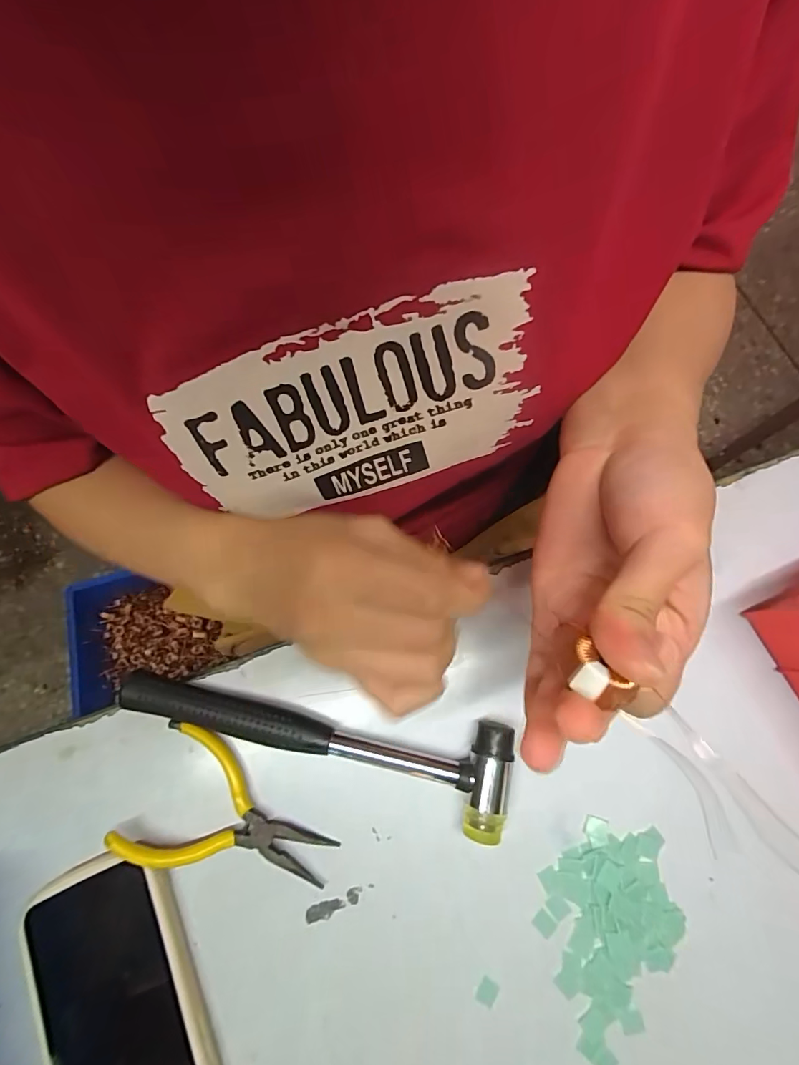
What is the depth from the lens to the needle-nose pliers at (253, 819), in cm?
25.8
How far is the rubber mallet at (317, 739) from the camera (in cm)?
26.8
